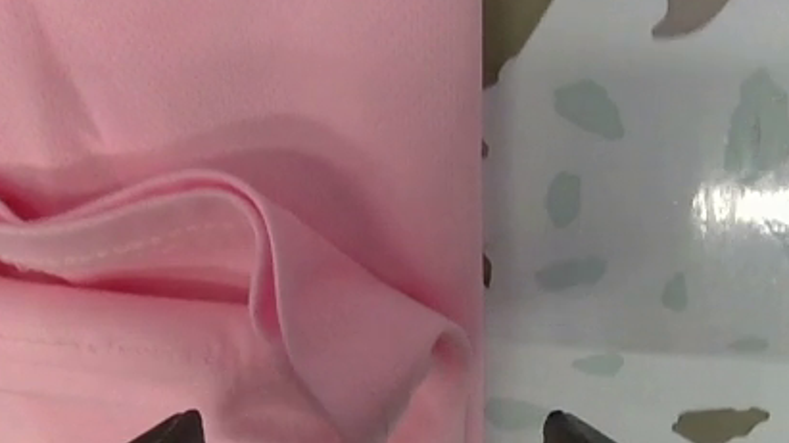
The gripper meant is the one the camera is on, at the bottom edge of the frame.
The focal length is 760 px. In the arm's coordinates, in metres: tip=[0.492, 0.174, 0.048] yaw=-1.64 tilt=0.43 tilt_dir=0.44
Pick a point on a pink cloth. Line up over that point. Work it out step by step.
Pink cloth: at (114, 142)
Spot straight below the gripper: (371, 426)
Offset right in the picture ≈ -0.059 m
Offset up in the picture ≈ 0.048 m
Picture right, in the arm's axes = (cos(yaw), sin(yaw)) = (cos(-1.64), sin(-1.64)) = (-0.069, -0.998)
Picture up, in the arm's axes = (-sin(yaw), cos(yaw)) = (0.998, -0.069)
Move = offset right × picture right + offset up × picture up = -0.059 × (-0.069, -0.998) + 0.048 × (0.998, -0.069) = (0.052, 0.056) m
Goal = tip + move = (0.492, 0.174) + (0.052, 0.056) = (0.544, 0.230) m
Distance to move = √(0.052² + 0.056²) = 0.076 m
Lined up already (within 0.02 m)? 0.076 ≥ 0.02, so no
